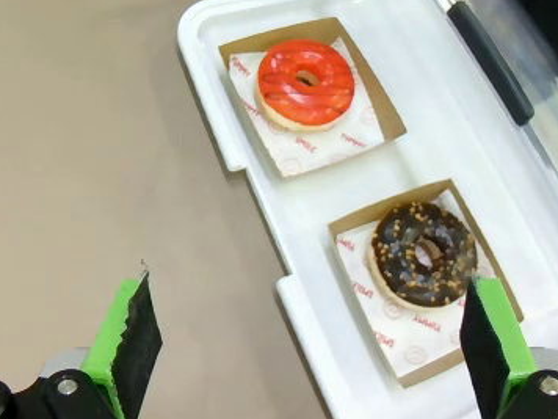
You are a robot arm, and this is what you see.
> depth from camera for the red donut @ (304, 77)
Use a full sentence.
The picture puts the red donut @ (304, 77) at a depth of 51.0 centimetres.
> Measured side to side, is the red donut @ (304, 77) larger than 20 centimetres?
No
